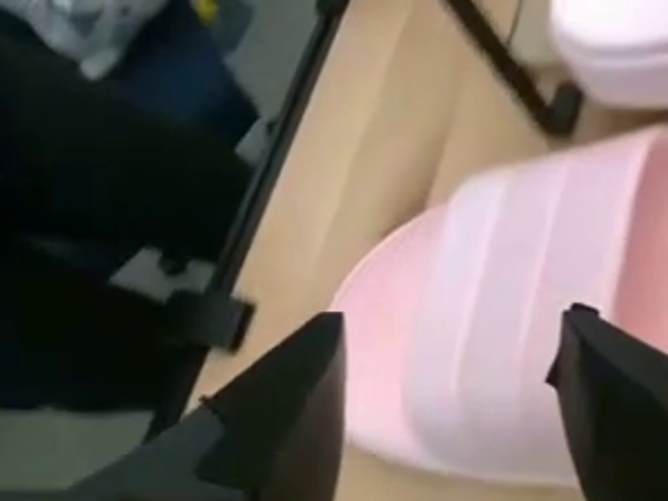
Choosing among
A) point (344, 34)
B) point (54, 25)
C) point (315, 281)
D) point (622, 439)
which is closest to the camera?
point (622, 439)

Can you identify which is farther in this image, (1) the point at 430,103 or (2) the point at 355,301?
(1) the point at 430,103

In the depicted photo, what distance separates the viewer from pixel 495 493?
0.24m

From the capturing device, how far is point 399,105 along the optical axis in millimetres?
336

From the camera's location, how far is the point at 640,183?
0.18 metres

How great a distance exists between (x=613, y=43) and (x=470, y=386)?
10.0cm

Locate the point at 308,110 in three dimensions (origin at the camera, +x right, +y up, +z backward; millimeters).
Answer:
(-13, 73, -374)

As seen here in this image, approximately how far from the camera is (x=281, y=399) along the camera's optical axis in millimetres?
76

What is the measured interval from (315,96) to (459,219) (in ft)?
0.56

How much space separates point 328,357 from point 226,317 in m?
0.26

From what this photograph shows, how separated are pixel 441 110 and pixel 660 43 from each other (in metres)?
0.15

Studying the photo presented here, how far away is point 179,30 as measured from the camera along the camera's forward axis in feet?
3.74

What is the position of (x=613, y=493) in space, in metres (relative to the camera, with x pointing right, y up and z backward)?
(0.033, -0.029, -0.085)

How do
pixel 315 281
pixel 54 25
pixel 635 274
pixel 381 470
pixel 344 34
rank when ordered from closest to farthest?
pixel 635 274 → pixel 381 470 → pixel 315 281 → pixel 344 34 → pixel 54 25

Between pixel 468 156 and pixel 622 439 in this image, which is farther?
pixel 468 156

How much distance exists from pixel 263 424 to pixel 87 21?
3.680 ft

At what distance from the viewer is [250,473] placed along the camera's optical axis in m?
0.06

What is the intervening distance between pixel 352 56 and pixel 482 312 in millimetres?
205

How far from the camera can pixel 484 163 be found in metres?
0.29

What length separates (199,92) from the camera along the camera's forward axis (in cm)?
109.6

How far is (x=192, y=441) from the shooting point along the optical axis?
0.07m

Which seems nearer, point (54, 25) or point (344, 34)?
point (344, 34)

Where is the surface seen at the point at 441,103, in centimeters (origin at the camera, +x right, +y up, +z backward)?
(4.9, 6.6, -32.0)
